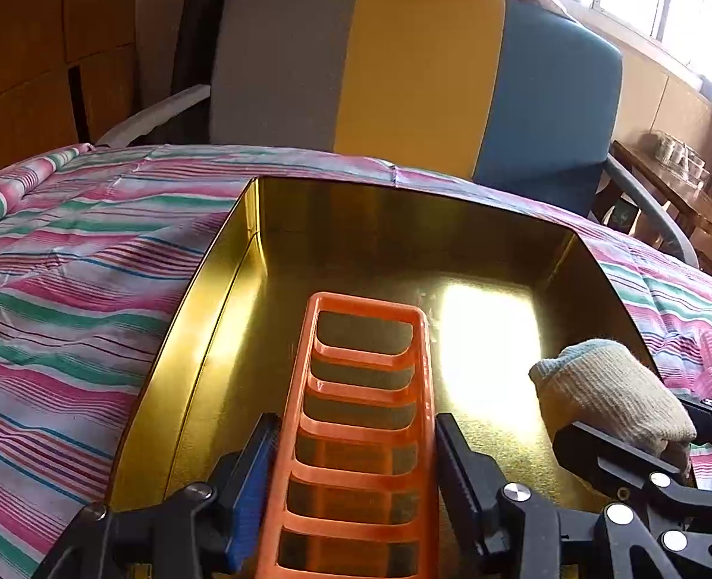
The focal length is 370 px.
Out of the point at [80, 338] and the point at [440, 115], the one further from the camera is the point at [440, 115].
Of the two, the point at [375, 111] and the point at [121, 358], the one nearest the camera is the point at [121, 358].
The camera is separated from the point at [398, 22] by 28.6in.
